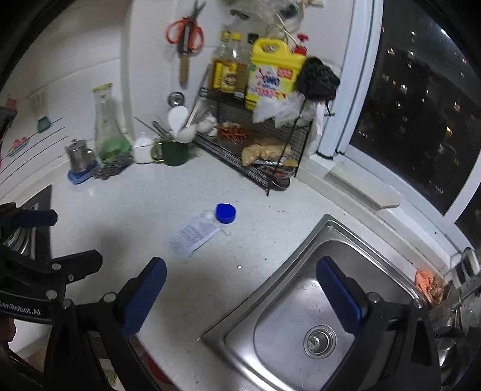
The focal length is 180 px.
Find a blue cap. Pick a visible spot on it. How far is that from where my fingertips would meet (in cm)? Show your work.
Where the fingertips would meet: pixel (243, 256), depth ≈ 12.9 cm
Blue cap: pixel (224, 210), depth ≈ 37.3 cm
Ahead = object depth - fingertip depth = 37.3 - 12.9 = 24.4 cm
Right of the fingertips ≈ -3.7 cm
Down from the fingertips ≈ -2.6 cm
Straight-line distance = sqrt(ahead^2 + right^2 + down^2) = sqrt(24.4^2 + (-3.7)^2 + (-2.6)^2) = 24.8 cm
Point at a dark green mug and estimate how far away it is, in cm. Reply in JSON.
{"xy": [173, 154], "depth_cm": 47.3}
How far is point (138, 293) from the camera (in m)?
0.07
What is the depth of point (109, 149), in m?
0.47
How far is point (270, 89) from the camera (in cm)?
36.2
